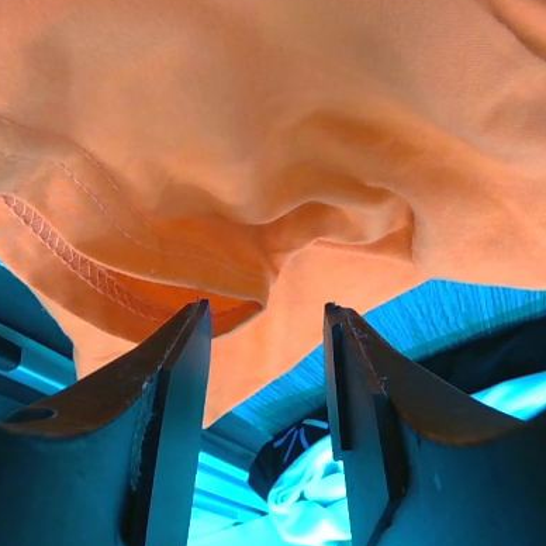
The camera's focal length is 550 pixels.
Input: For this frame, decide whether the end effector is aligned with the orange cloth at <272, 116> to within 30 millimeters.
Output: no
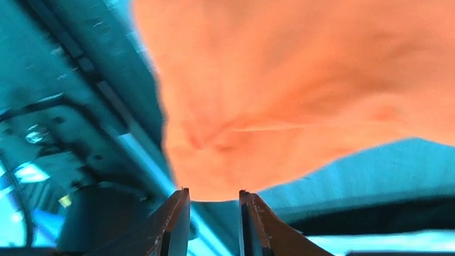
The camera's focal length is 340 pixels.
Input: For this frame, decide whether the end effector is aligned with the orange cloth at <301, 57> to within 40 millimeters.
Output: no
